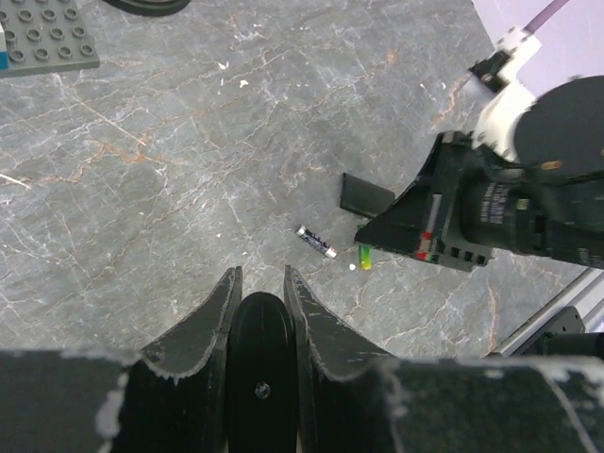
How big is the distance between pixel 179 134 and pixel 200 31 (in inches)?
4.48

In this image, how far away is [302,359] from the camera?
8.3 centimetres

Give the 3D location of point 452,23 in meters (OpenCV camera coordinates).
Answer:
(0.228, -0.311, 0.636)

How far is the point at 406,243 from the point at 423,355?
142 mm

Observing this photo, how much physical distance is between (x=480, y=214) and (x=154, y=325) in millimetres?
239

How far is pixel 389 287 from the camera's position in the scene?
0.41m

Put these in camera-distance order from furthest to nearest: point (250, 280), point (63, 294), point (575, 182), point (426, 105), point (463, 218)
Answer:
1. point (426, 105)
2. point (250, 280)
3. point (463, 218)
4. point (63, 294)
5. point (575, 182)

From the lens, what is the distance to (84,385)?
0.03 m

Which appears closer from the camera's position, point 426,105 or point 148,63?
point 148,63

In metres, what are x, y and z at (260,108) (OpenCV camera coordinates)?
(-0.040, -0.114, 0.388)

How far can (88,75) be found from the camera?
30.4cm

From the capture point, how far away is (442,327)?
43.7cm

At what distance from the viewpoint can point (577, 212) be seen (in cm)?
20.7

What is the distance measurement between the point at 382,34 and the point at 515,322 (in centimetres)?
39.4

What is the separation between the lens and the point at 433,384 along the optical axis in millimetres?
34

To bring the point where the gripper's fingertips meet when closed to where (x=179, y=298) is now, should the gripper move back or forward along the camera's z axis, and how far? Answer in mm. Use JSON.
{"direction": "forward", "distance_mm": 147}

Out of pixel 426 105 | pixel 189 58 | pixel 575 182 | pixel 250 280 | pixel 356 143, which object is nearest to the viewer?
pixel 575 182

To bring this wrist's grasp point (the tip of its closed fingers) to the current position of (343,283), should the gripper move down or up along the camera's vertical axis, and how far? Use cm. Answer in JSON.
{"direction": "down", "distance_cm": 3.3}

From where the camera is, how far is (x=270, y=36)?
1.381 feet

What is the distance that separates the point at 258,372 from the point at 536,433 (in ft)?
0.19

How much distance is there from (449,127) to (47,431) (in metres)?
0.58

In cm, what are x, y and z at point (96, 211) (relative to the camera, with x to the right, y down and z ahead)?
(-14.7, -1.1, 28.0)

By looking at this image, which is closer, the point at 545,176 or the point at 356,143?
the point at 545,176

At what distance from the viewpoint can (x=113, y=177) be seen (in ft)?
0.96

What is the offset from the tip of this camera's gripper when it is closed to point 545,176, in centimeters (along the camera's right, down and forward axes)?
(12.6, -4.2, 4.7)

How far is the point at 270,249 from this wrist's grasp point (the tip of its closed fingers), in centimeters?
20.2

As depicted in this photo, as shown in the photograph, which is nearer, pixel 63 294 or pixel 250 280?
pixel 63 294
